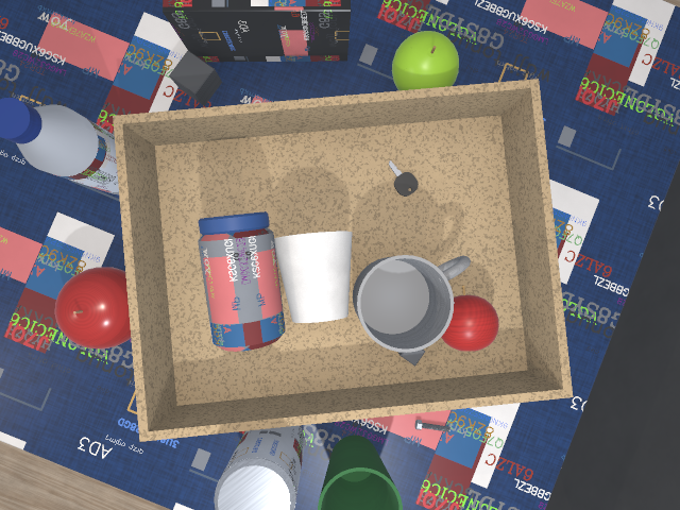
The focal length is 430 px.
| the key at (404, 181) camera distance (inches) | 18.4 |
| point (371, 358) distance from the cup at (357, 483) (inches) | 5.2 |
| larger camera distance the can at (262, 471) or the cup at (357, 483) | cup |
